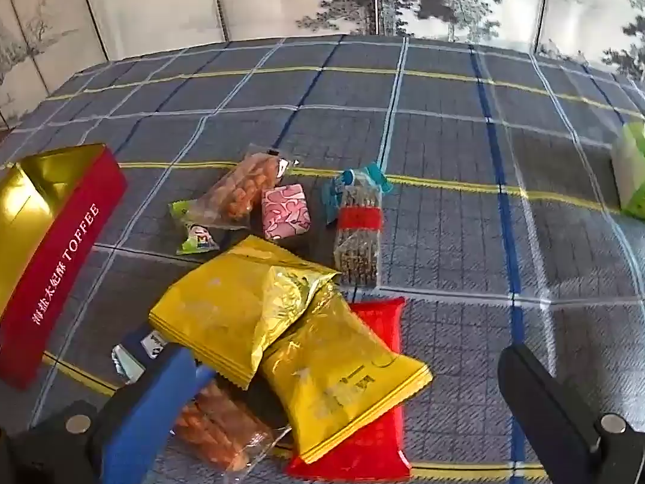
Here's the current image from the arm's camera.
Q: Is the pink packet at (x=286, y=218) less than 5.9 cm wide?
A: yes
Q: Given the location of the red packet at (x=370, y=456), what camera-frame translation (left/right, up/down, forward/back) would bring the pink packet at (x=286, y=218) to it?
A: right 5.2 cm, then down 12.1 cm, then back 9.1 cm
